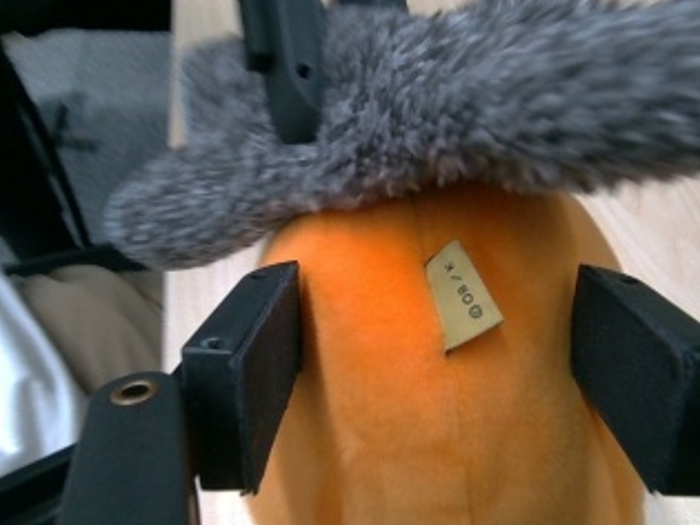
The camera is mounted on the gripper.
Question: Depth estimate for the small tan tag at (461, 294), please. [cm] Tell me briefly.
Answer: Close to 8.3 centimetres.

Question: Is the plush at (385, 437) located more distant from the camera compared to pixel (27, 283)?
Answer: No

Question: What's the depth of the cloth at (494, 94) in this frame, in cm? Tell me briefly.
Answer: Around 8.3 centimetres.

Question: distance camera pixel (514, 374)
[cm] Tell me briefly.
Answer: About 8.0 centimetres from the camera.

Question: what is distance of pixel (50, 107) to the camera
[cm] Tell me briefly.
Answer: Maybe 131.5 centimetres.

